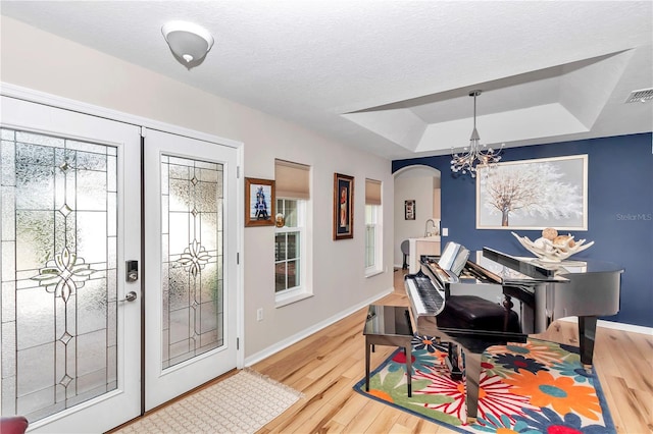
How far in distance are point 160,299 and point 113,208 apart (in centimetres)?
74

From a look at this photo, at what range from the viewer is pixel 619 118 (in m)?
3.16

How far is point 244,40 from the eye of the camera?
1.82 m

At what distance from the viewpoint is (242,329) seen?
9.49 ft

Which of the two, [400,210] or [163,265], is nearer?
[163,265]

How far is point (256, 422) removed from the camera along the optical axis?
6.98ft

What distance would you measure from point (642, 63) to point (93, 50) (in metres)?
3.56

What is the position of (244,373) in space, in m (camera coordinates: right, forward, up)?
(-0.74, 2.79, -1.41)

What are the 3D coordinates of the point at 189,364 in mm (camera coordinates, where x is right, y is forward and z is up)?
(-1112, 2504, -1195)

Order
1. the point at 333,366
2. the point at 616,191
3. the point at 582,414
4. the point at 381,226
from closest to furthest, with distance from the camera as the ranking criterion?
the point at 582,414
the point at 333,366
the point at 616,191
the point at 381,226

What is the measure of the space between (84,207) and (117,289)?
584 mm

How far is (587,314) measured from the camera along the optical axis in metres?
2.43

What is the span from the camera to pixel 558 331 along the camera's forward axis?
3.77m

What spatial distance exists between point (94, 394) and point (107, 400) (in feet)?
0.31

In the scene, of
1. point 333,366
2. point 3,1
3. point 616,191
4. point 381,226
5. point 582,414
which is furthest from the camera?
point 381,226

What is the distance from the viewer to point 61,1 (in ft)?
4.96

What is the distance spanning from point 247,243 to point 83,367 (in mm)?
1452

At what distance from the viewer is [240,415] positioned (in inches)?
86.8

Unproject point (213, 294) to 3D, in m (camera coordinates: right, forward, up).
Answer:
(-0.99, 2.70, -0.68)

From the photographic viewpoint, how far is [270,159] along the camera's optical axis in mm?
3191

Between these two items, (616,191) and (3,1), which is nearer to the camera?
(3,1)

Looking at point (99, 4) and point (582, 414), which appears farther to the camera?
point (582, 414)

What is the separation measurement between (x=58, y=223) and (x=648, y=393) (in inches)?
172
